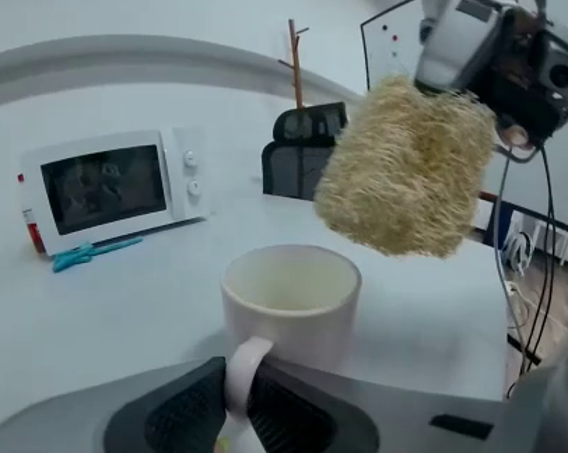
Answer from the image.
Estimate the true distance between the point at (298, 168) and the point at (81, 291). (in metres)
0.872 m
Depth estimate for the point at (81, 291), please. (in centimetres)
21.6 cm
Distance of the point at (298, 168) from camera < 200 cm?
Yes
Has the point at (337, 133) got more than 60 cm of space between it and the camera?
Yes
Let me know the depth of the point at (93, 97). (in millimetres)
577 mm
